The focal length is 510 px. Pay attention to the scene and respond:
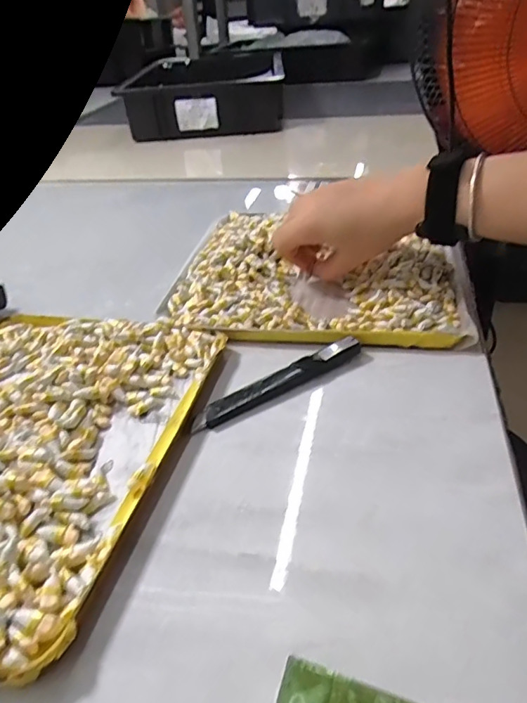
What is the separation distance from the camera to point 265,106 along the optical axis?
36.72 inches

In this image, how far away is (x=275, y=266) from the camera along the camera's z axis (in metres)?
0.46

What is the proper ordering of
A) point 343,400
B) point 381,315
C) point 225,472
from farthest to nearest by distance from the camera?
point 381,315, point 343,400, point 225,472

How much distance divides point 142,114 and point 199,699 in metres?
0.90

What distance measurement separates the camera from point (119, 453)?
0.968 ft

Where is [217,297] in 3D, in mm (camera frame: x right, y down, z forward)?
(-37, -44, 405)

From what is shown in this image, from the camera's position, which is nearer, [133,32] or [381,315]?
[381,315]

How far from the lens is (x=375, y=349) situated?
1.189ft

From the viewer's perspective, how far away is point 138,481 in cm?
27.0

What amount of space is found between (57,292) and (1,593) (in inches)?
12.18

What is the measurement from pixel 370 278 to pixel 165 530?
0.27 meters

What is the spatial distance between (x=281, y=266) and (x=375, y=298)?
0.10 metres

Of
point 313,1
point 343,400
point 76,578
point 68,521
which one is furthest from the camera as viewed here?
point 313,1

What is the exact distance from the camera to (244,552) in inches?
9.46

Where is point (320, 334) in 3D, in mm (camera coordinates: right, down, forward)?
(42, -13, 368)

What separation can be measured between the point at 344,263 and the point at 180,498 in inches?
9.25

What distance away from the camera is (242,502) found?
264 mm

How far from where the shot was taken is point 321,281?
0.44 meters

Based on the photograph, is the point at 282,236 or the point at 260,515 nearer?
the point at 260,515

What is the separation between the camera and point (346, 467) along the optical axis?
272 mm

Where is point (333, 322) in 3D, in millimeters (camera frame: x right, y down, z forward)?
(53, -22, 385)

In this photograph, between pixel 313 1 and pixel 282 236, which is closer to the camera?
pixel 282 236

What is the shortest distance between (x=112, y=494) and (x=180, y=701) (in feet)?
0.35
